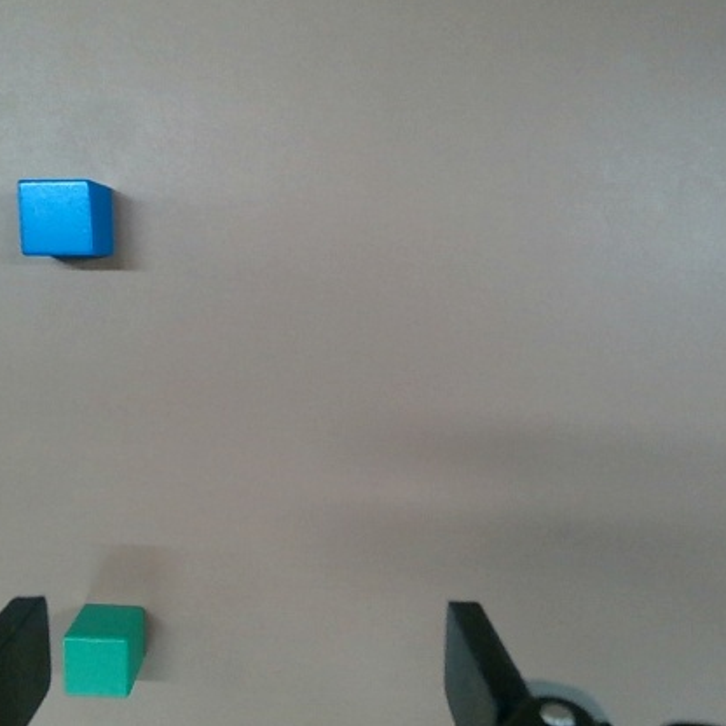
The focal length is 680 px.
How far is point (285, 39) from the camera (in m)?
0.476
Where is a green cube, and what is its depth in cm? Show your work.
Pixel: (105, 648)
Edge pixels: (104, 604), (104, 697)
Size in the image = 697 - 604 = 93 px
Physical size ≈ 6.8 cm
Distance from the camera = focal length * physical size / size in the image = 680 * 6.8 / 93 = 49.7 cm
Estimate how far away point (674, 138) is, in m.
0.486
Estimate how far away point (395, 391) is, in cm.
51.9
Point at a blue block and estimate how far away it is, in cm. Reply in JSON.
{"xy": [63, 217], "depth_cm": 45.4}
